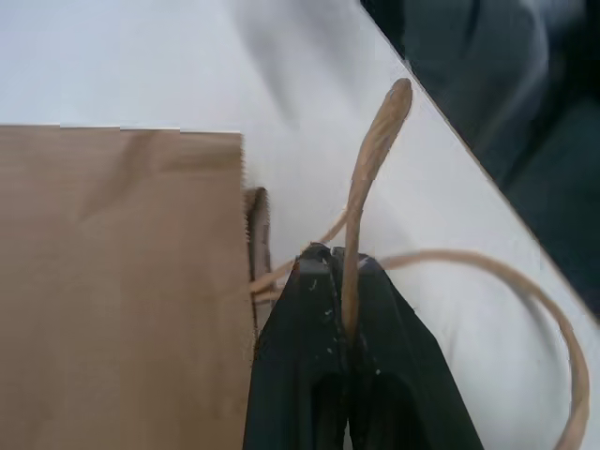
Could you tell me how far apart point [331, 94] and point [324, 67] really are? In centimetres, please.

They're about 2.0 centimeters apart.

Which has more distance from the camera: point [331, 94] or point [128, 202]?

Point [331, 94], by depth.

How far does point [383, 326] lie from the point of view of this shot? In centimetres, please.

That's 6.4 centimeters.

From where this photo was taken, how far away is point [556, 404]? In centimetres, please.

I'd estimate 10.1 centimeters.

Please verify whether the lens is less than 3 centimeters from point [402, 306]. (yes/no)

No.

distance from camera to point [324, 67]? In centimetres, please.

Close to 19.4 centimeters.

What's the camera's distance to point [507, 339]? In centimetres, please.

About 11.1 centimeters from the camera.

